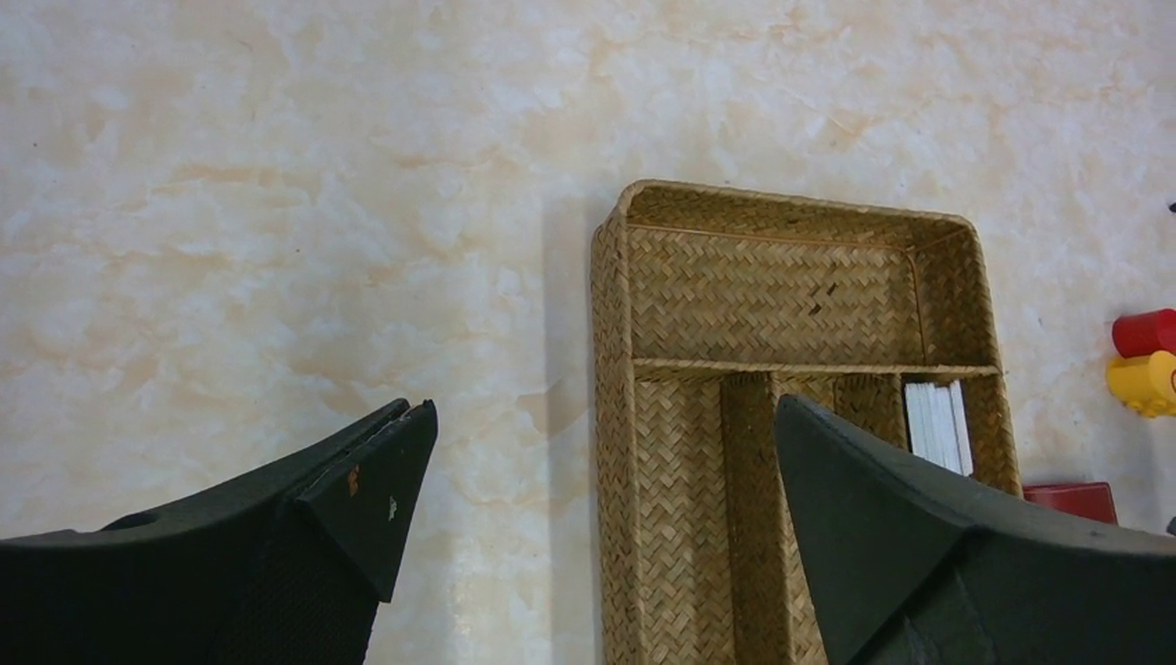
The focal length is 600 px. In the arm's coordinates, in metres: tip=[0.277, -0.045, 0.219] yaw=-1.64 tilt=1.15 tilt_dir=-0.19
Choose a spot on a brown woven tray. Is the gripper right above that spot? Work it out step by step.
Brown woven tray: pixel (770, 297)
Spot straight below the gripper: (500, 456)
Offset right in the image ≈ 0.177 m
Offset up in the image ≈ 0.109 m
Image right, in the arm's axes = (cos(yaw), sin(yaw)) = (cos(-1.64), sin(-1.64)) = (-0.069, -0.998)
Image up, in the arm's axes = (-sin(yaw), cos(yaw)) = (0.998, -0.069)
Move = offset right × image right + offset up × image up = 0.177 × (-0.069, -0.998) + 0.109 × (0.998, -0.069) = (0.097, -0.184) m
New position = tip + move = (0.277, -0.045) + (0.097, -0.184) = (0.374, -0.229) m
Length of the move = √(0.097² + (-0.184)²) = 0.208 m
Lined up (within 0.02 m)? 0.208 ≥ 0.02, so no
